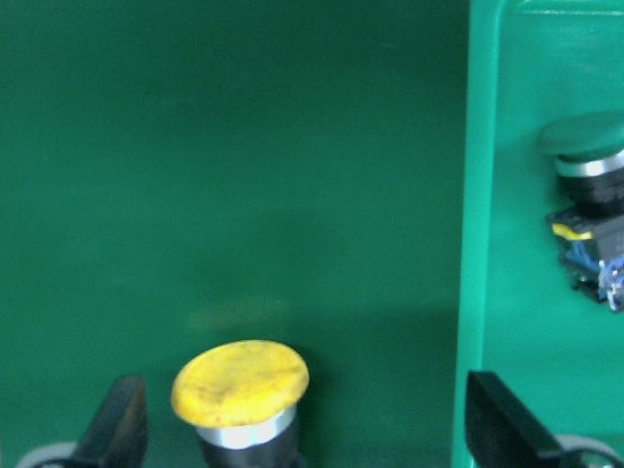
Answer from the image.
Using the gripper's own axes, the move from the fingertips to the yellow push button near (239, 383) is 1.9 cm to the left, 0.5 cm up and 1.0 cm back.
